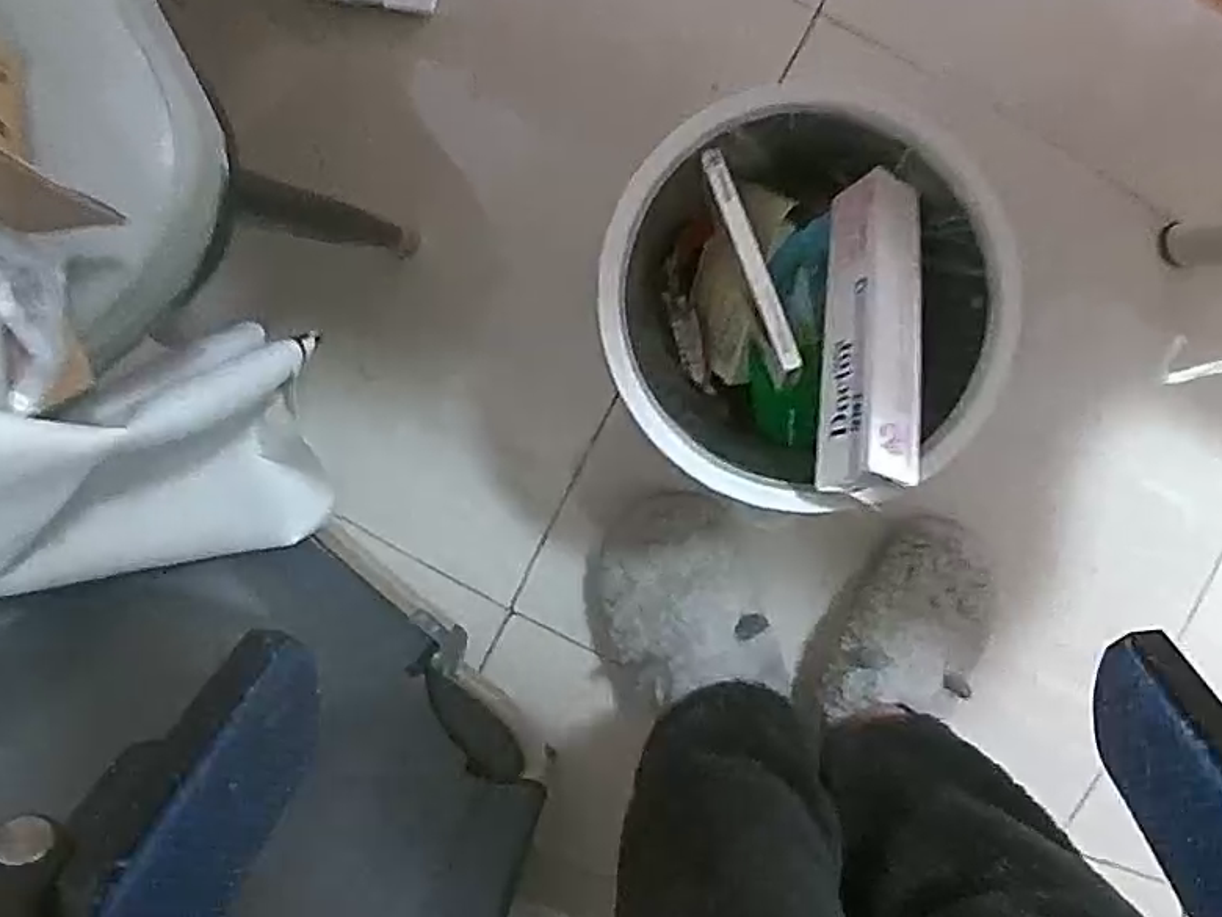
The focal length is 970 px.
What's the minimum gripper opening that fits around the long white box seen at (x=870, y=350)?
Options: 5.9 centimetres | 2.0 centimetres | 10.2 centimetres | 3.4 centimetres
5.9 centimetres
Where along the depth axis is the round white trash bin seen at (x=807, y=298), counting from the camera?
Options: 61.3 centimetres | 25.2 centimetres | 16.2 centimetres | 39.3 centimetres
61.3 centimetres
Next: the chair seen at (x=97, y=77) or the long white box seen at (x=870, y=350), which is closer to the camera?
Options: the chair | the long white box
the chair
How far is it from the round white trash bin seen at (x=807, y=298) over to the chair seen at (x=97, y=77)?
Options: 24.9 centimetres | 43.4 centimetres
43.4 centimetres
